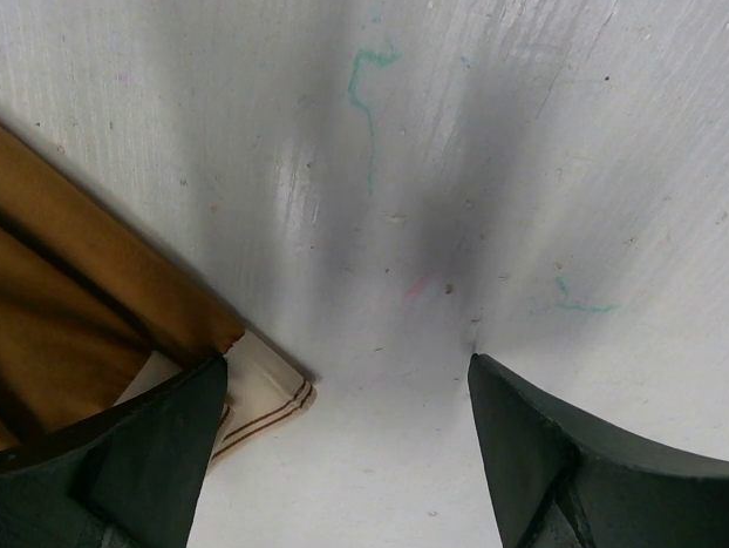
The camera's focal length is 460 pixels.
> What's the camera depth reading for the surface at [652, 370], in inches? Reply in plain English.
The camera's distance to the surface at [652, 370] comes out to 6.2 in.
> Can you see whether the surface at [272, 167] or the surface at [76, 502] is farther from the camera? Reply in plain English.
Comparing how far the surface at [272, 167] and the surface at [76, 502] are from the camera, the farther is the surface at [272, 167].
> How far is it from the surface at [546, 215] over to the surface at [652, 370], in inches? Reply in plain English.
The Euclidean distance from the surface at [546, 215] to the surface at [652, 370] measures 3.1 in.
